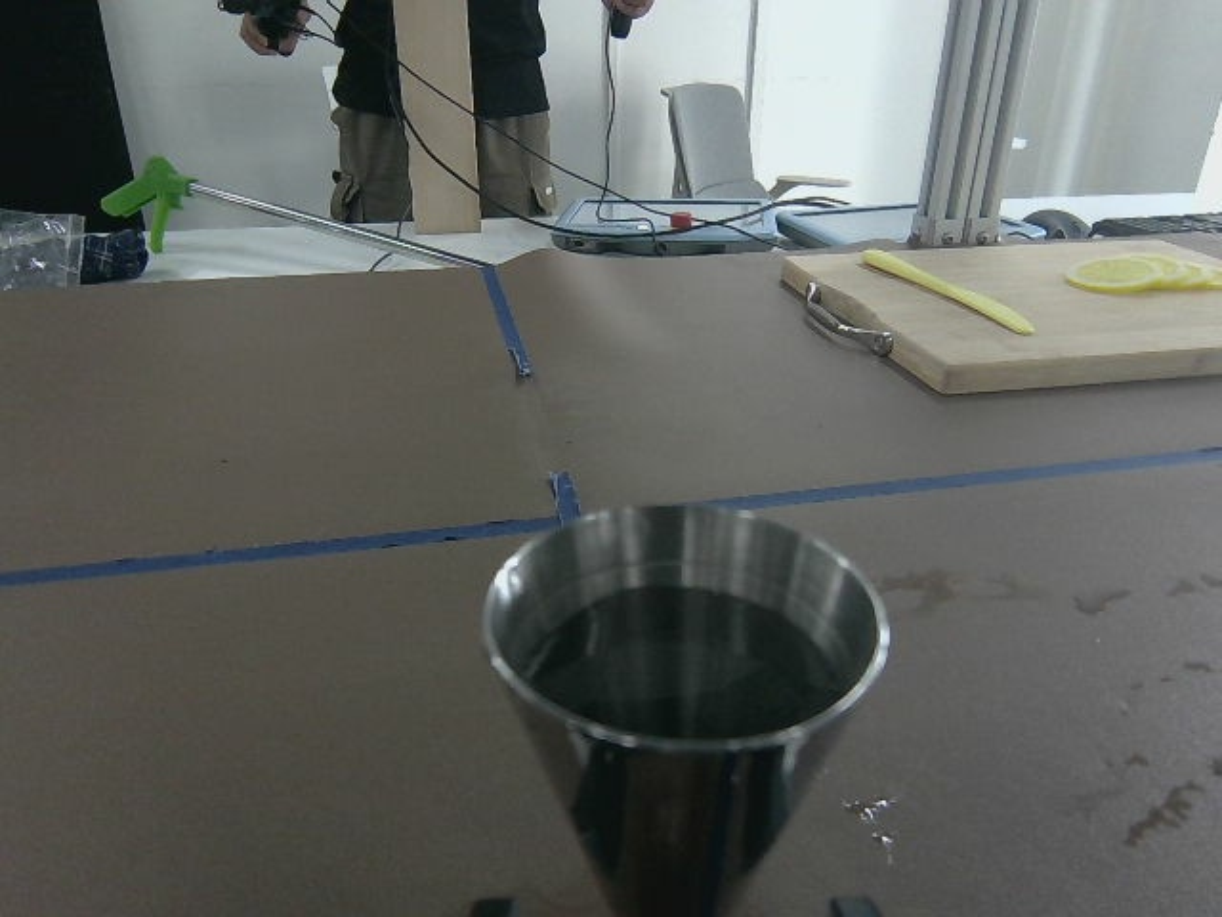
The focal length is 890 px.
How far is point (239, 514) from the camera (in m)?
0.359
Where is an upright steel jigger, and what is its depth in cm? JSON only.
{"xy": [684, 707], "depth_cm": 13.7}
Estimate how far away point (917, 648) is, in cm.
28.5
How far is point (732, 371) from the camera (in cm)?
50.3
